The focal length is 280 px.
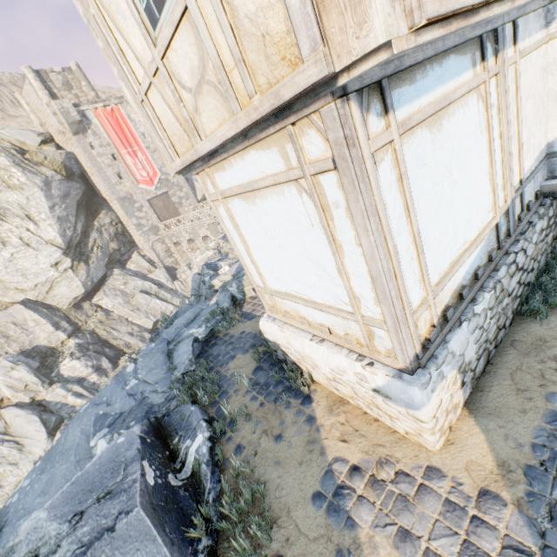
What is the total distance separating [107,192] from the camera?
29.5m

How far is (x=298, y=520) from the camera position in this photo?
330 cm

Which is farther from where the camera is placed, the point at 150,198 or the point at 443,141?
the point at 150,198

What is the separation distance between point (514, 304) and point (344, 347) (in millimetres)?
2818

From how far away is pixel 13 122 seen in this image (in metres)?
58.0

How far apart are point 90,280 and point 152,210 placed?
10.4m

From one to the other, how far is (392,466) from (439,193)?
324 cm

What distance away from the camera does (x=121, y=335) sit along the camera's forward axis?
26719 mm

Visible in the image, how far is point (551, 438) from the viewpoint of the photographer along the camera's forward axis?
9.84 ft

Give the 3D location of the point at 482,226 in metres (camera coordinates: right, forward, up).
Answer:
(2.77, 3.78, 0.70)

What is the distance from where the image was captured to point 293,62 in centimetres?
186

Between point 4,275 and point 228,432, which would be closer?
point 228,432

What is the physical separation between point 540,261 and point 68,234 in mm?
32173

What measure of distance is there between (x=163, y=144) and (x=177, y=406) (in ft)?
15.7

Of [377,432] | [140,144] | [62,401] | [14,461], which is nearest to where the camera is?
[377,432]

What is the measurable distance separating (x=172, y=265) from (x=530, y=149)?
33.9 m

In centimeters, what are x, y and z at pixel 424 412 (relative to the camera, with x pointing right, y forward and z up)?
(159, 303, -145)

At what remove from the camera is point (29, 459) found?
1762 centimetres

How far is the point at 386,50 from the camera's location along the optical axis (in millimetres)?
1527

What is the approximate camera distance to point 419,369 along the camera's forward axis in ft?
10.5

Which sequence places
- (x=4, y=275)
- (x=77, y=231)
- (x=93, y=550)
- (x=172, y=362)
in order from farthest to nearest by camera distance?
(x=77, y=231) → (x=4, y=275) → (x=172, y=362) → (x=93, y=550)

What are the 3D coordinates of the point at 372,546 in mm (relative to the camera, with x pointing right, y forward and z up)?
(967, 2852, -2740)

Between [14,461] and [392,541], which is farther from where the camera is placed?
[14,461]
